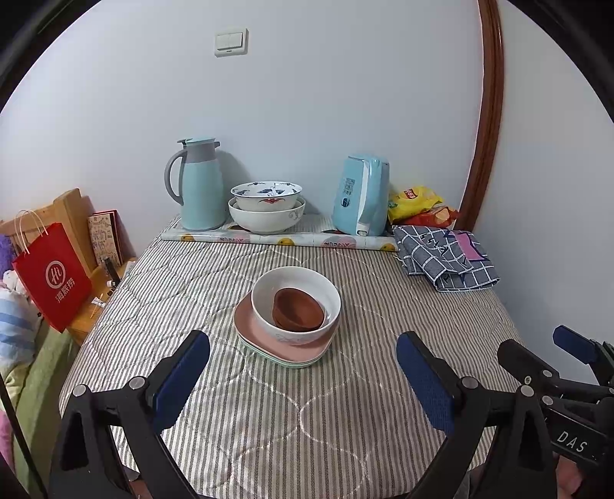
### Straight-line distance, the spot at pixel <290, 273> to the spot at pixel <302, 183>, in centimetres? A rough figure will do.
About 39 cm apart.

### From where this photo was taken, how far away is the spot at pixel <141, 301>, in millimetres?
It's roughly 378 mm from the lens.

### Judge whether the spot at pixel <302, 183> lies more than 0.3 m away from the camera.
Yep

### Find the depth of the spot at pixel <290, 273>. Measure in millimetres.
That's 360 mm.

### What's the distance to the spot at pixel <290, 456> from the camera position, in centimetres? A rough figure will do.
That's 21 cm.

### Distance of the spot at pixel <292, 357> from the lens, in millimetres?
Estimated at 293 mm.

